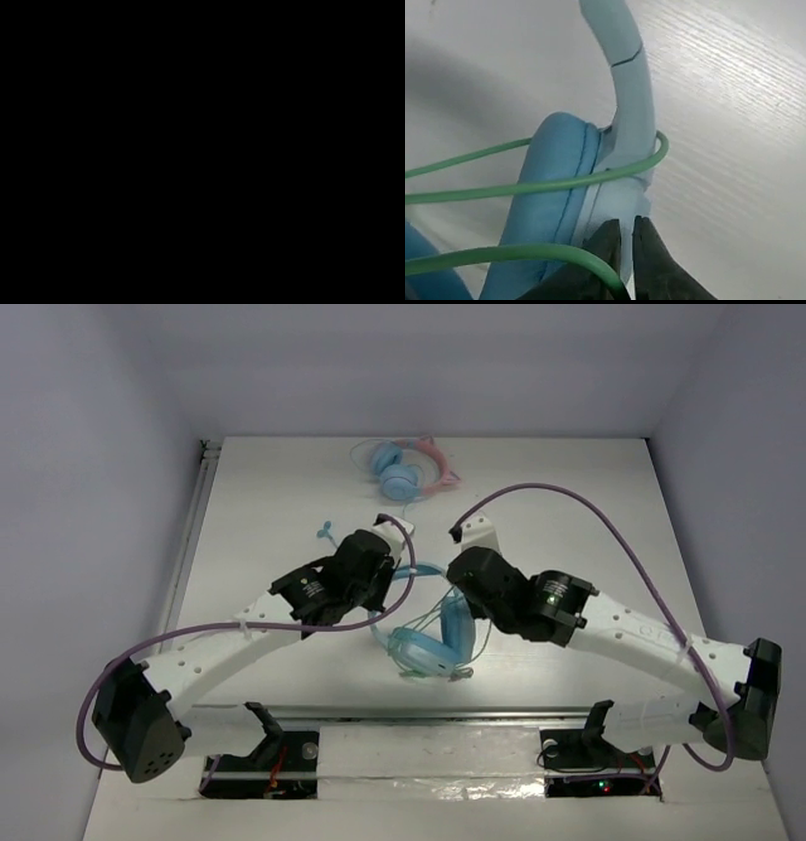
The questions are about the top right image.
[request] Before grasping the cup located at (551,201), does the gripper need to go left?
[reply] Yes
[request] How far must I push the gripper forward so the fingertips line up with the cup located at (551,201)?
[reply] 0.7 centimeters
